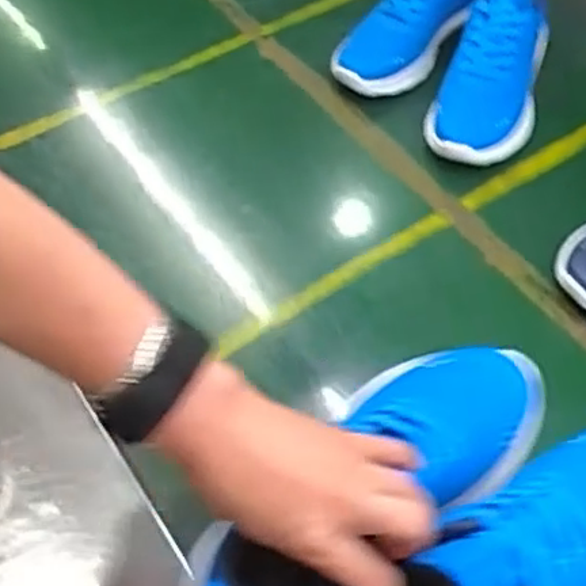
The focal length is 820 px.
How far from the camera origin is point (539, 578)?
0.40 m

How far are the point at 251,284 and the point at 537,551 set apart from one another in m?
0.64

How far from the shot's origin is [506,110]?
787 millimetres

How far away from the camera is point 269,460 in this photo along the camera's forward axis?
1.280 ft

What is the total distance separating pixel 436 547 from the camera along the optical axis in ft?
1.32

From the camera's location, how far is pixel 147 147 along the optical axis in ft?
3.13

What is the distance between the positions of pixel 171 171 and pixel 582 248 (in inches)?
19.07

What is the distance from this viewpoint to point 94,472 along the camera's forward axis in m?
0.61

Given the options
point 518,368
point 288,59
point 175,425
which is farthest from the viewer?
point 288,59

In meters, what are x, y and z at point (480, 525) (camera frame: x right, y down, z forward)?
(0.092, 0.113, 0.410)

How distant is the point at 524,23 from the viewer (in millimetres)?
795

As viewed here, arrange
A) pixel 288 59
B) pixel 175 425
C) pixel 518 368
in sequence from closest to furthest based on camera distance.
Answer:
pixel 175 425 < pixel 518 368 < pixel 288 59

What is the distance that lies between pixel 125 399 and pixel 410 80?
586 mm

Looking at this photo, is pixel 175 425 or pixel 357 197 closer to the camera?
pixel 175 425

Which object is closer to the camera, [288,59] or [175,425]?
[175,425]

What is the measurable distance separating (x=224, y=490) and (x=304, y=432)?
5.0 cm

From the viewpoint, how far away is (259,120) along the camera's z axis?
939 mm

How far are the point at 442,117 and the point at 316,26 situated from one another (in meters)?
0.23

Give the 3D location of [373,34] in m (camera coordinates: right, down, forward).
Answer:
(0.085, -0.274, 0.852)

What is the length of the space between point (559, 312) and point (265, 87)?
418 millimetres

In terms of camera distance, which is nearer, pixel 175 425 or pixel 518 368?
pixel 175 425

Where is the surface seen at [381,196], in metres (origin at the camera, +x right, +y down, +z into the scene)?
(0.106, -0.117, 0.975)

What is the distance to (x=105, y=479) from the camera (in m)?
0.61
